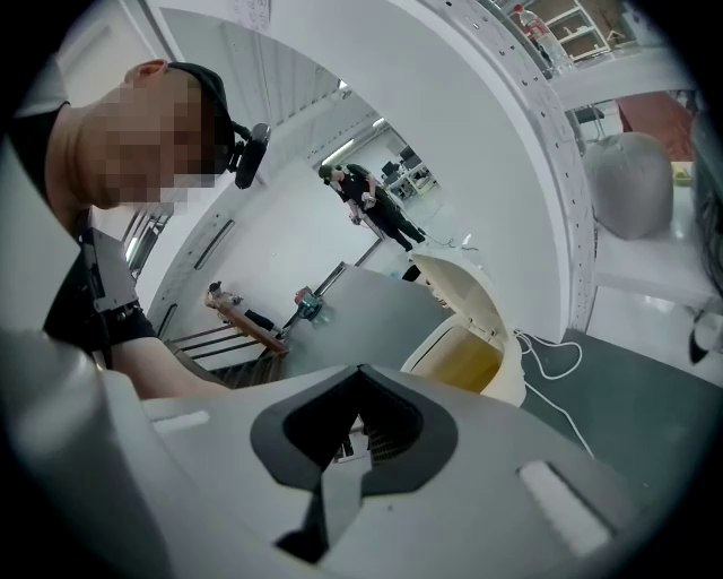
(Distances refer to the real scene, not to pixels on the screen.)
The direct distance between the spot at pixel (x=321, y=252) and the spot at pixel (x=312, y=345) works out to 218 cm.
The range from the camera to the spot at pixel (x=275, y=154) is 255 cm.
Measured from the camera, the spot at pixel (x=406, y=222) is 202 cm away.
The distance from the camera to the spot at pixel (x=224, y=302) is 254 cm.
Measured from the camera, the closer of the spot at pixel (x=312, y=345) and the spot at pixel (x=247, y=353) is the spot at pixel (x=312, y=345).
